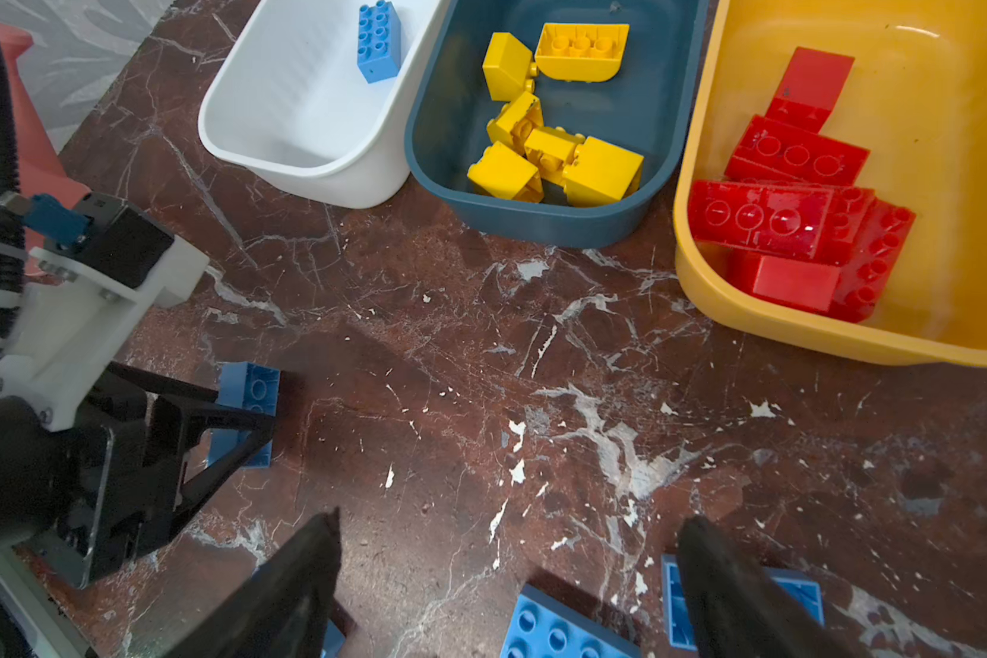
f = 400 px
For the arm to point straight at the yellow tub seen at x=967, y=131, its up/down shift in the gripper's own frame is 6.6cm up.
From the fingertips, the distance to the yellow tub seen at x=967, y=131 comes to 34.2cm.
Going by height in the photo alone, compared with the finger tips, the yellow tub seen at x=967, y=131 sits higher.
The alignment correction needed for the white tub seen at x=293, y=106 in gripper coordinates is 18.5cm left and 7.4cm up.
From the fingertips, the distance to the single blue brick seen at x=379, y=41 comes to 38.2cm.
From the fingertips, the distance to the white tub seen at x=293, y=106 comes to 39.6cm.
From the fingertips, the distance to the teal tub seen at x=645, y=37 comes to 34.5cm.
